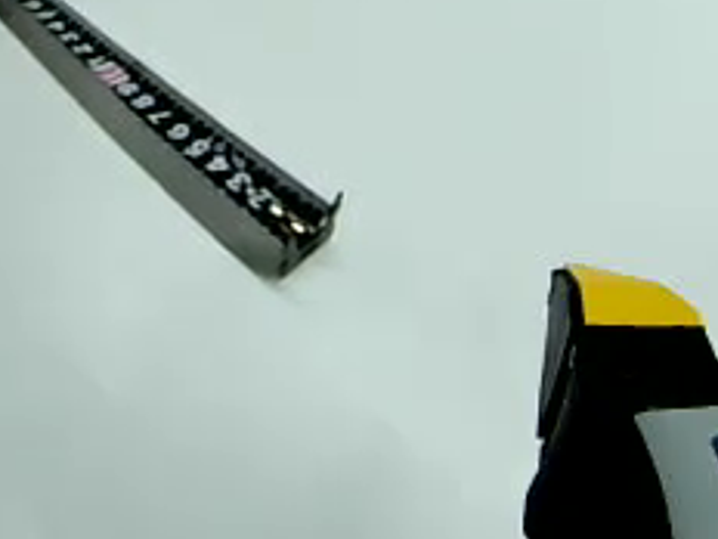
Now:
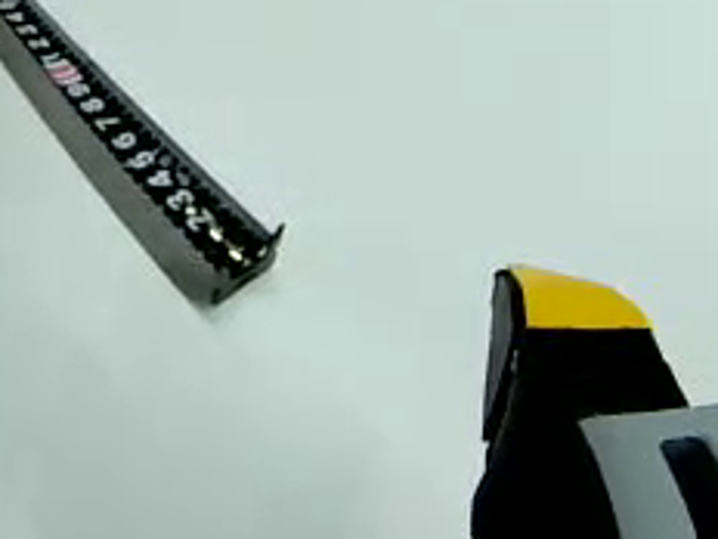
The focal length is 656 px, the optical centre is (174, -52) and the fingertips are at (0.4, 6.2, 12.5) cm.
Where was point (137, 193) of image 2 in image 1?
[198, 178]
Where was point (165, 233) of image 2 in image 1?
[228, 213]
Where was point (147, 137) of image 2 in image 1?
[200, 127]
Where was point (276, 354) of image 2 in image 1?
[328, 330]
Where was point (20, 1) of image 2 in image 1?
[58, 11]
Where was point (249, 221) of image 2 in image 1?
[307, 195]
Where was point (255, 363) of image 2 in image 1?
[308, 339]
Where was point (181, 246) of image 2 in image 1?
[244, 223]
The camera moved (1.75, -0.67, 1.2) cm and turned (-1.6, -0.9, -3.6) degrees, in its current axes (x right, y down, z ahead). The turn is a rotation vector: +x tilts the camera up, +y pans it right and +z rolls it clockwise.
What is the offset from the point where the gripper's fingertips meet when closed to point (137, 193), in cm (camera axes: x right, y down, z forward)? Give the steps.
Match in image 1: (198, 178)
Lens distortion: small
Without the rotation = (198, 178) rotated by (1.6, 0.9, 3.6) degrees = (194, 159)
Disparity in x = 194 - 137 = 57 px
Pixels from centre = 194 - 174 = 20 px
Depth = (focal length * move right - pixels from centre * move ahead) / disparity = (656 * 1.75 - 20 * 1.2) / 57 = (1148 - 24) / 57 = 1124 / 57 = 19.7 cm
Right of the camera ~ -1.2 cm
Down from the camera ~ 7.8 cm
Offset = (right, down, depth) - fingertips = (-1.2, 7.8, 19.7) - (0.4, 6.2, 12.5) = (-1.6, 1.6, 7.2) cm
If I closed now, would that point be between the fingertips? no
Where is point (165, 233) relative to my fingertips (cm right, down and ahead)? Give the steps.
Match in image 1: (228, 213)
Lens distortion: large, but it has little effect on this depth
Without the rotation = (228, 213) rotated by (1.6, 0.9, 3.6) degrees = (222, 195)
Disparity in x = 222 - 165 = 57 px
Pixels from centre = 222 - 174 = 48 px
Depth = (focal length * move right - pixels from centre * move ahead) / disparity = (656 * 1.75 - 48 * 1.2) / 57 = (1148 - 57.6) / 57 = 1090.4 / 57 = 19.1 cm
Right of the camera ~ -0.3 cm
Down from the camera ~ 8.9 cm
Offset = (right, down, depth) - fingertips = (-0.3, 8.9, 19.1) - (0.4, 6.2, 12.5) = (-0.7, 2.7, 6.6) cm
If I closed now, would that point be between the fingertips? no
